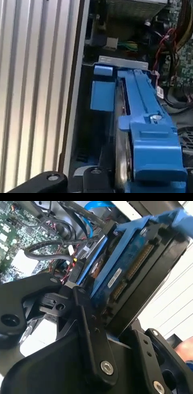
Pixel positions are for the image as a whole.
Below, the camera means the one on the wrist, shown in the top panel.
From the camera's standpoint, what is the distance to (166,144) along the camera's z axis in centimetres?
10.3

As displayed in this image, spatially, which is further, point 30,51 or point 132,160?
point 30,51

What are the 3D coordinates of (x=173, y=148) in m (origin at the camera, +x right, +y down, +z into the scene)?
(0.030, 0.020, 0.101)

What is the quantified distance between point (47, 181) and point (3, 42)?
0.32m

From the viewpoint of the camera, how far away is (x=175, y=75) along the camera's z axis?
0.36m

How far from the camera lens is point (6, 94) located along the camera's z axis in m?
0.39

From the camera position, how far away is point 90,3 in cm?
21.8

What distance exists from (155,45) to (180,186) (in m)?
0.23

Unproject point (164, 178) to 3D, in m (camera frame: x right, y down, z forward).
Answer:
(0.026, 0.031, 0.098)

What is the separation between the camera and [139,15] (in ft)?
0.93

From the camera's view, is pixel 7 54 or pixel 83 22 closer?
pixel 83 22

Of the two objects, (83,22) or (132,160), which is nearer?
(132,160)

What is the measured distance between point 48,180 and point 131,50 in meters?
0.22

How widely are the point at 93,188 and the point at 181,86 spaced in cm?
29.2

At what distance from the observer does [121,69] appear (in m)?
0.23

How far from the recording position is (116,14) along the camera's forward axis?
0.29 meters

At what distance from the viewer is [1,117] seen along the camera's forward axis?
1.295 feet
